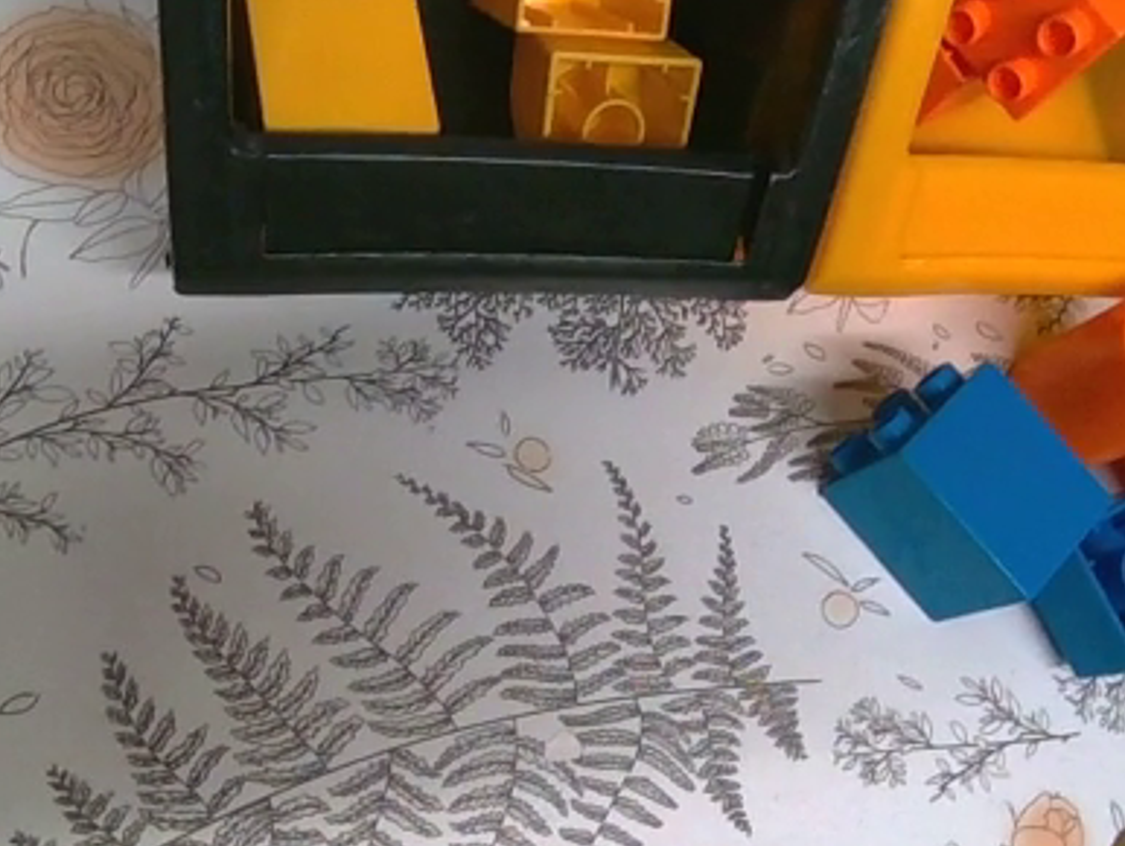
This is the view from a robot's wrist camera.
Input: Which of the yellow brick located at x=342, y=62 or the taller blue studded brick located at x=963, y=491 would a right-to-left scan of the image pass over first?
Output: the taller blue studded brick
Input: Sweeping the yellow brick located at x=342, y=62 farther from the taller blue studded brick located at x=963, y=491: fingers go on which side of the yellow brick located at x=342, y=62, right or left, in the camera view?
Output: right
